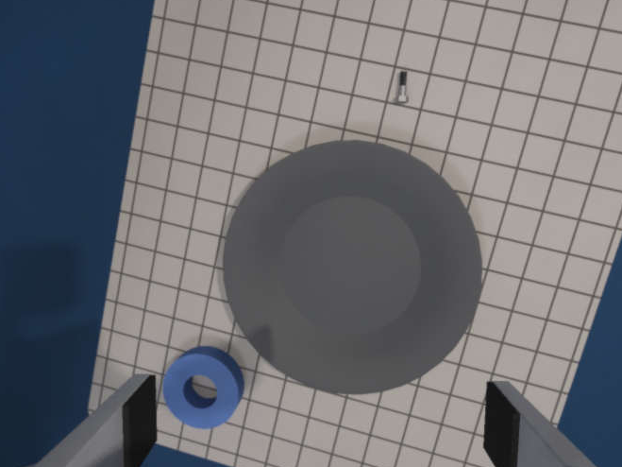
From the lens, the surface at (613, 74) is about 13.2 inches away.
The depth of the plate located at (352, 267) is 15.0 inches.
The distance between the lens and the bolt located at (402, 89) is 13.9 inches.
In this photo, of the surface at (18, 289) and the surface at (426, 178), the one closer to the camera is the surface at (426, 178).
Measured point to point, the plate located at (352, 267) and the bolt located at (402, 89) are 6.0 inches apart.
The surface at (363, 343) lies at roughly 15.2 inches from the camera.
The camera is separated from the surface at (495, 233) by 14.4 inches.
